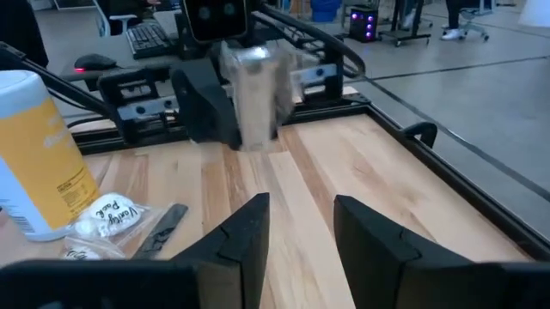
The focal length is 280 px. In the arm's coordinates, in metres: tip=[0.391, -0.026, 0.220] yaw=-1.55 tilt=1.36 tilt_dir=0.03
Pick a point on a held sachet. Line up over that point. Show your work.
Held sachet: pixel (253, 94)
Spot straight below the gripper: below the image
Error right in the image ≈ -0.017 m
Error up in the image ≈ 0.021 m
Image right, in the arm's axes = (cos(yaw), sin(yaw)) = (cos(-1.55), sin(-1.55)) = (0.021, -1.000)
Image up, in the arm's axes = (-sin(yaw), cos(yaw)) = (1.000, 0.021)
Move = error right × image right + error up × image up = -0.017 × (0.021, -1.000) + 0.021 × (1.000, 0.021) = (0.021, 0.017) m
Target = tip + move = (0.391, -0.026) + (0.021, 0.017) = (0.412, -0.009) m
Length of the move = √(0.021² + 0.017²) = 0.027 m
Lined up before moving (within 0.02 m)? 0.027 ≥ 0.02, so no
